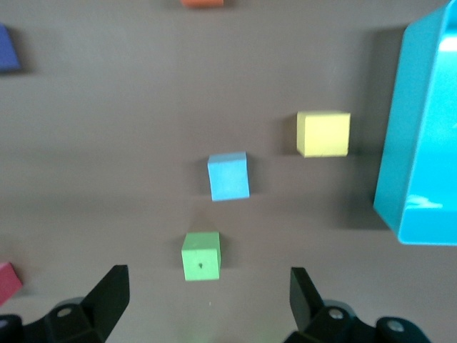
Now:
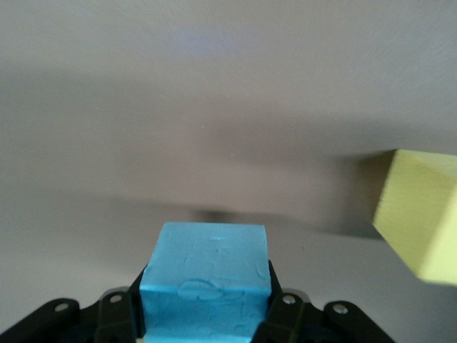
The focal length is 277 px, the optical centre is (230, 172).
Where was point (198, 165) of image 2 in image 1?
[217, 131]
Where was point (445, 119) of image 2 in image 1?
[315, 94]
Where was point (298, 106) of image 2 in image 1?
[254, 99]
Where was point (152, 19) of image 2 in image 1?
[191, 75]
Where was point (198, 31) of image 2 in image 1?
[209, 76]
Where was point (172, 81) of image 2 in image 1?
[201, 97]
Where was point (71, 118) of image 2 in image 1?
[161, 119]
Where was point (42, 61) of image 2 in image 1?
[149, 98]
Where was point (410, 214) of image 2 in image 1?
[302, 132]
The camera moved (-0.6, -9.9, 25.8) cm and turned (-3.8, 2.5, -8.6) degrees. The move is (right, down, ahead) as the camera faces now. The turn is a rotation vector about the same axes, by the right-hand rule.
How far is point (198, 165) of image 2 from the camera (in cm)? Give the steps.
In image 1: (217, 131)
Lens distortion: small
Corrected for the turn = (217, 131) rotated by (3.8, -2.5, 8.6) degrees = (212, 110)
Shift in y = 110 − 165 = -55 px
Pixels from centre = 110 − 172 = -62 px
Depth = (focal length × move down − pixels from centre × move ahead) / shift = (277 × (-9.9) − (-62) × 25.8) / (-55) = (-2742.3 − (-1599.6)) / (-55) = -1142.7 / (-55) = 20.8 cm
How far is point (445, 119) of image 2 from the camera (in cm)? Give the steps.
In image 1: (315, 94)
Lens distortion: small
Corrected for the turn = (315, 94) rotated by (3.8, -2.5, 8.6) degrees = (316, 88)
Shift in x = 316 − 445 = -129 px
Pixels from centre = 316 − 230 = 86 px
Depth = (focal length × move right − pixels from centre × move ahead) / shift = (277 × (-0.6) − 86 × 25.8) / (-129) = (-166.2 − 2218.8) / (-129) = -2385 / (-129) = 18.5 cm
